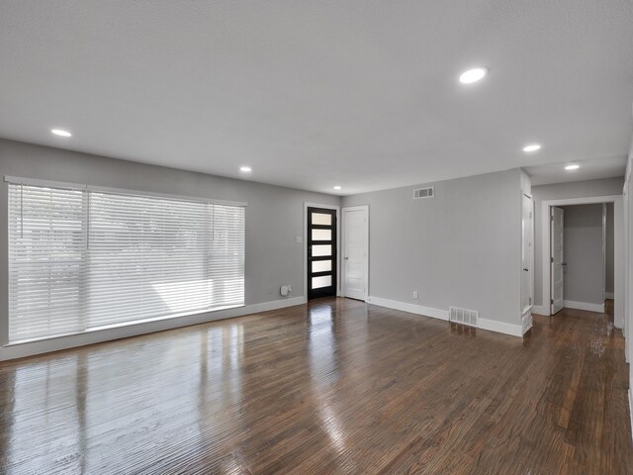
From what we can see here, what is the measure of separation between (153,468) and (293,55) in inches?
104

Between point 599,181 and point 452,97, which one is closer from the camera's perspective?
point 452,97

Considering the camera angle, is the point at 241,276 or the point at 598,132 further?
the point at 241,276

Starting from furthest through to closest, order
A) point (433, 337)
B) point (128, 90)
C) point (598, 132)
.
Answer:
1. point (433, 337)
2. point (598, 132)
3. point (128, 90)

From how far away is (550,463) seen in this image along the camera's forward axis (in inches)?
72.3

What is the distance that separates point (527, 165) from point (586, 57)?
2.84 metres

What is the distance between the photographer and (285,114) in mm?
2541

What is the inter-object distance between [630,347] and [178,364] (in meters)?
4.39

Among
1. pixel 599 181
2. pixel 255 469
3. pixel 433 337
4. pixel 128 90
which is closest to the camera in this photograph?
pixel 255 469

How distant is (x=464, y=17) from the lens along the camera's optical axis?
1.42 m

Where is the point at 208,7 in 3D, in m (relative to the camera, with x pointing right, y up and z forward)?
(-0.51, 1.09, 1.37)

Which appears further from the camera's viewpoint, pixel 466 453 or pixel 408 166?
pixel 408 166

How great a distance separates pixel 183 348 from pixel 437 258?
435 cm

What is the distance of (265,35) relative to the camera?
1.56 meters

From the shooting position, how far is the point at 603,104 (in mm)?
2271

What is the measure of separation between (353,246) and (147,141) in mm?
4769

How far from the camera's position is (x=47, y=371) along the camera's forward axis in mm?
3068

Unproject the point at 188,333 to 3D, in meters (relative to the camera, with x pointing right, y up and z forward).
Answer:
(-1.91, -1.44, 4.32)

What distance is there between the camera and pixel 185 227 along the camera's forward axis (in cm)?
472

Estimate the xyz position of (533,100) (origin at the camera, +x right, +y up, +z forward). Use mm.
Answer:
(1672, 1055, 2225)

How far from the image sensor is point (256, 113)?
2521mm

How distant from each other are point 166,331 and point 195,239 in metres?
1.48

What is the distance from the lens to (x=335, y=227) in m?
7.11
